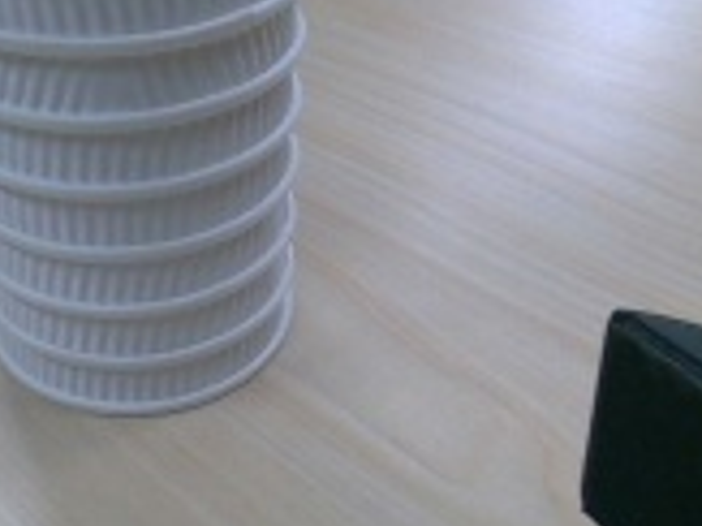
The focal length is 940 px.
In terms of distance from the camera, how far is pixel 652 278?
0.268m

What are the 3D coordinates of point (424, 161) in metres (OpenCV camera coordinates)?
(0.021, -0.032, 0.311)

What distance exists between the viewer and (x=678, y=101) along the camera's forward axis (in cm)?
35.2

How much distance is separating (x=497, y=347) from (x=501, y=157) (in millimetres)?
92

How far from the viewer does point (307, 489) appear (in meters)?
0.199

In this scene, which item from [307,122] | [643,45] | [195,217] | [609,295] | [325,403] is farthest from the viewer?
[643,45]

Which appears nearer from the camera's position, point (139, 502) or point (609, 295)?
point (139, 502)

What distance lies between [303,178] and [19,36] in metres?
0.149

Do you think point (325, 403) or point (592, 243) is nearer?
point (325, 403)

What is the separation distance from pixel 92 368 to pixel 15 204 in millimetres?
42

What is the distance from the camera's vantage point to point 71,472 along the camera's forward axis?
0.640 ft

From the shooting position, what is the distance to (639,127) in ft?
1.102

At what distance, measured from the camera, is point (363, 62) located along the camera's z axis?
366mm

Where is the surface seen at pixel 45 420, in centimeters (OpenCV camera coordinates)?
(-7.0, 3.6, 20.6)

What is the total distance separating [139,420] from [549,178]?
0.513ft

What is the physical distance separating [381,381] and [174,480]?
0.187 ft

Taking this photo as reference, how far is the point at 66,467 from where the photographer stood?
0.644 ft

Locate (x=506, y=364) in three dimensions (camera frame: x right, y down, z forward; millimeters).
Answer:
(35, 25, 236)

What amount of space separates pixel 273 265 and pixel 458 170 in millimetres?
109

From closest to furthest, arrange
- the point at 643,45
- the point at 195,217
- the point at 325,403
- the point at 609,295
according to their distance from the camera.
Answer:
the point at 195,217
the point at 325,403
the point at 609,295
the point at 643,45

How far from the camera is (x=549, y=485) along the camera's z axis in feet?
0.678

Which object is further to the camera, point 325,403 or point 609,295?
point 609,295

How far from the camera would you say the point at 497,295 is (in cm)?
25.8
